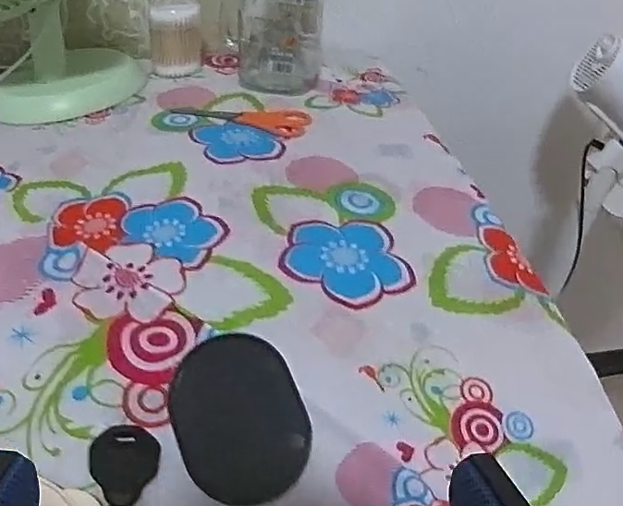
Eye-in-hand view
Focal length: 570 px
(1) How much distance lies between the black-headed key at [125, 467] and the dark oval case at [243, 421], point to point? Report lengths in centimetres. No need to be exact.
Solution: 5 cm.
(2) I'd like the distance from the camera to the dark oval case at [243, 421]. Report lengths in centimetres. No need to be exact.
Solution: 22 cm.
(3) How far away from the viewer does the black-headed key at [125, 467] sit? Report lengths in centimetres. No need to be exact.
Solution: 22 cm.
